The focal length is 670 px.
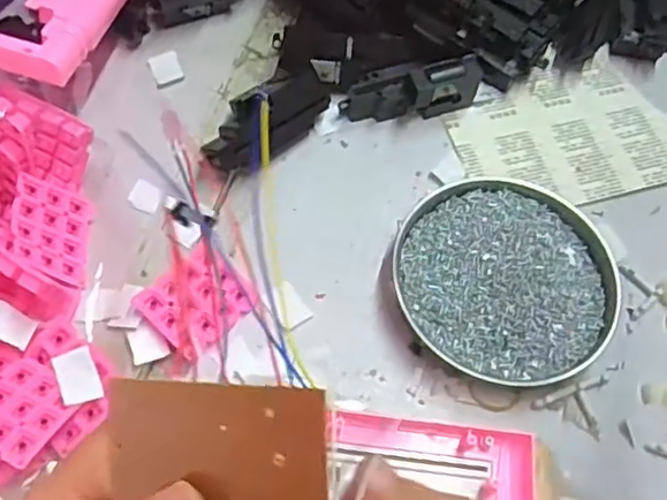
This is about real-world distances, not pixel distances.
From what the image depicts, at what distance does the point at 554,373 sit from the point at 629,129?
211 millimetres

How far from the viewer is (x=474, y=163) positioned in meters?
0.471

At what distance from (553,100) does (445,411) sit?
25.4cm

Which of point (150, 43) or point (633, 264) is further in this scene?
point (150, 43)

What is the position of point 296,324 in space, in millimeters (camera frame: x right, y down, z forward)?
(-23, 46, 410)

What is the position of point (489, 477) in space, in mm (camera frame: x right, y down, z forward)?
(80, 117, 343)

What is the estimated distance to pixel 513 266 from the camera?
1.370 feet

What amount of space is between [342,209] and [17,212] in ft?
0.656

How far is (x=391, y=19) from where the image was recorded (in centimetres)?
47.6

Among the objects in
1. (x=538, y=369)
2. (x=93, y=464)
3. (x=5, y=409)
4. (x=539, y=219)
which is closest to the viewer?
(x=93, y=464)

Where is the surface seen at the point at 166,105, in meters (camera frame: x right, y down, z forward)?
(-0.119, -0.103, 0.473)

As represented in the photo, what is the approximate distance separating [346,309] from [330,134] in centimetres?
13.3

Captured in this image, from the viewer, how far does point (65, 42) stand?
0.394 metres

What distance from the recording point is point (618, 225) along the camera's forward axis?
45.4 cm

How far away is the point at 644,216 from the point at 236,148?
0.924 feet

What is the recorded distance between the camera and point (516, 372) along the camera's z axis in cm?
38.7

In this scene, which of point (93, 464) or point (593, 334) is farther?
point (593, 334)

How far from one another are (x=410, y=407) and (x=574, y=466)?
3.85 inches

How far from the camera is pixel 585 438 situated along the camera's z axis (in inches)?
15.29

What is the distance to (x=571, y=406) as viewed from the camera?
0.397 metres

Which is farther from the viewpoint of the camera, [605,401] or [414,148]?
[414,148]

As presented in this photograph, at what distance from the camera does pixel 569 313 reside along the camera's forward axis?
0.399 m

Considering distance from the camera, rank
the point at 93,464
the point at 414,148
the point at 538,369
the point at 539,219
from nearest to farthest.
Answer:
1. the point at 93,464
2. the point at 538,369
3. the point at 539,219
4. the point at 414,148
